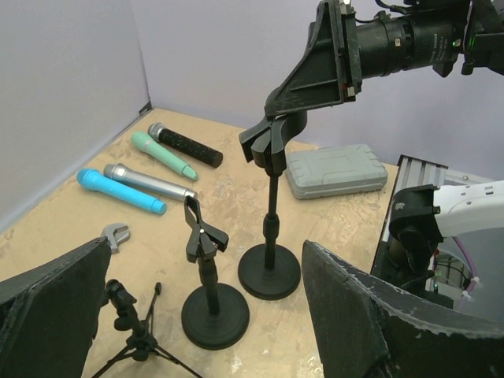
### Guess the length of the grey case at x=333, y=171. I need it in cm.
20cm

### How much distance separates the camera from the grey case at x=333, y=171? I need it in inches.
28in

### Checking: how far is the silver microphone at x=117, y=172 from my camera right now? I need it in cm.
77cm

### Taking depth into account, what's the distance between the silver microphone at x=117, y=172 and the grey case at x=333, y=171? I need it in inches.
19in

